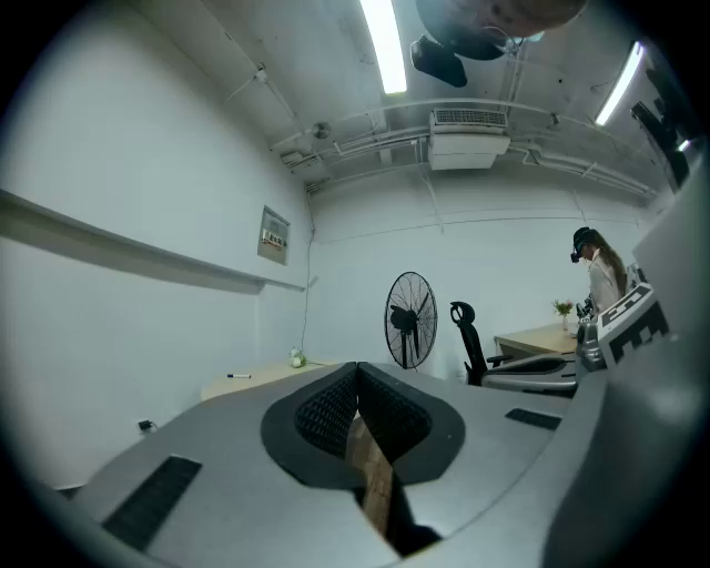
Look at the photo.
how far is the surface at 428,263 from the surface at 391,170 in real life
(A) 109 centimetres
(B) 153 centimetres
B
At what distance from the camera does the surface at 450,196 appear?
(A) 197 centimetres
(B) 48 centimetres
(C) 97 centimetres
A
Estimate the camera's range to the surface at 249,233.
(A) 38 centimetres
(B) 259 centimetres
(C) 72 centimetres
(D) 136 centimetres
D
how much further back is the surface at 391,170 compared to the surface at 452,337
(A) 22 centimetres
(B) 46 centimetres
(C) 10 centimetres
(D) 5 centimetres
B
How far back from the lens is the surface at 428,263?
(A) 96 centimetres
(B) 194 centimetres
B
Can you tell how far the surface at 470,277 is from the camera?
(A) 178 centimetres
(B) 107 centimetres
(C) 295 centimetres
A
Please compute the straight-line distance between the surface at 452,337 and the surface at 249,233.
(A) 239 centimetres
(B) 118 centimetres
A
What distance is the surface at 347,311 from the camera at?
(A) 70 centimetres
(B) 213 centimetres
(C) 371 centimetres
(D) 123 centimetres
B
